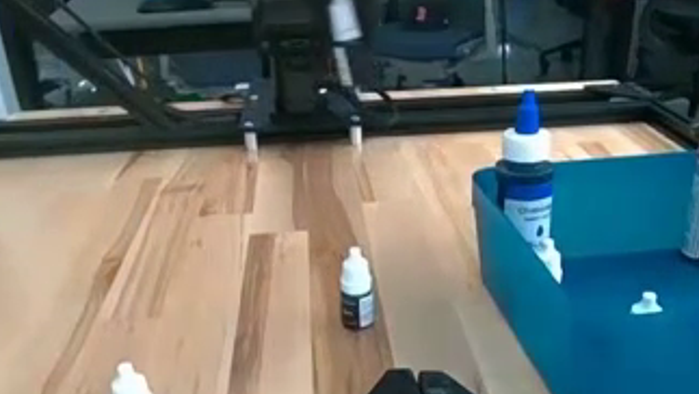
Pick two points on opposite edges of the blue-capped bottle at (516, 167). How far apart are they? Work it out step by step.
True size: about 3.3 cm
Endpoints: (496, 167), (552, 167)
Size in the image = 552 - 496 = 56 px
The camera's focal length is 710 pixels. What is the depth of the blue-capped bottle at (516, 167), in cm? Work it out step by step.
Depth = focal length * true size / size in the image = 710 * 3.3 / 56 = 41.8 cm
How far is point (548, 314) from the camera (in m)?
0.340
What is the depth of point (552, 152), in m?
0.674
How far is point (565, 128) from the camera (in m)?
0.742
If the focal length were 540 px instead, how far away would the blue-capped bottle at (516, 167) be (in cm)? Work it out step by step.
Depth = focal length * true size / size in the image = 540 * 3.3 / 56 = 31.8 cm
